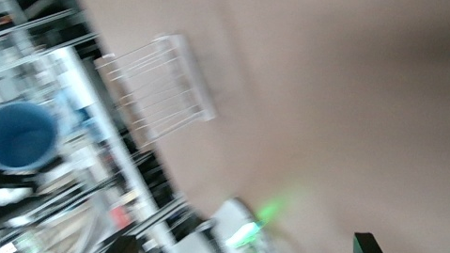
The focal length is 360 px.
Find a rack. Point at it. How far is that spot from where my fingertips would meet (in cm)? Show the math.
Where the fingertips would meet: pixel (246, 239), depth ≈ 16.4 cm
Rack: pixel (156, 89), depth ≈ 95.8 cm
Ahead = object depth - fingertip depth = 95.8 - 16.4 = 79.4 cm
Right of the fingertips ≈ -28.9 cm
Down from the fingertips ≈ -10.4 cm
Total distance = √(ahead² + right² + down²) = √(79.4² + (-28.9)² + (-10.4)²) = 85.1 cm
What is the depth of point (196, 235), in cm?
103.2
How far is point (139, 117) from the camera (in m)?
0.949
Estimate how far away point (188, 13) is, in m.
0.778
